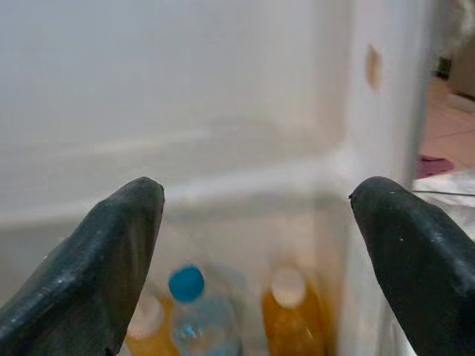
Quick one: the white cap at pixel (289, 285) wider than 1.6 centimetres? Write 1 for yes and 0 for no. 1
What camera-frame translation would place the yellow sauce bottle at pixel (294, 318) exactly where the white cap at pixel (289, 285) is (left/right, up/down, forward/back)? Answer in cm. 0.5 centimetres to the left / 3.2 centimetres up / 0.5 centimetres back
